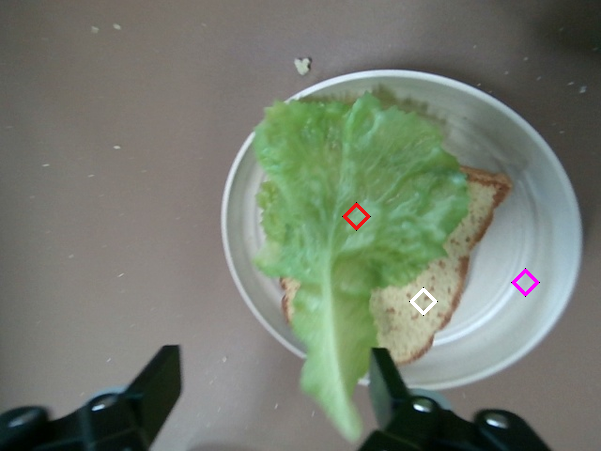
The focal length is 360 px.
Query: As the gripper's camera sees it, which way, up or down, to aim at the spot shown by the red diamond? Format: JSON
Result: {"result": "up"}
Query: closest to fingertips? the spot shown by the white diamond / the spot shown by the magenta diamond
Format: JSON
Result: {"result": "spot shown by the white diamond"}
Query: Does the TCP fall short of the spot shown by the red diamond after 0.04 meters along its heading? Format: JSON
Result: {"result": false}
